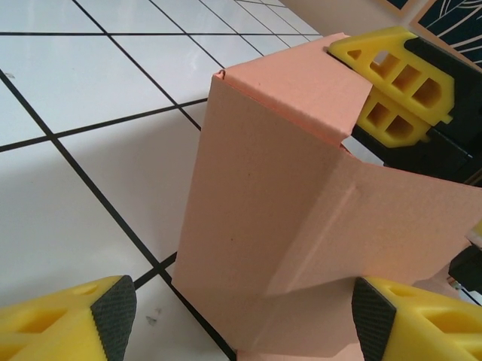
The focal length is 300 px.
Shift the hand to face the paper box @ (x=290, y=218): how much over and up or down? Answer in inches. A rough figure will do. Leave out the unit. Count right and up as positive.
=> (+1, +1)
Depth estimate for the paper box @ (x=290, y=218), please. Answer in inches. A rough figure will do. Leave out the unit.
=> 3
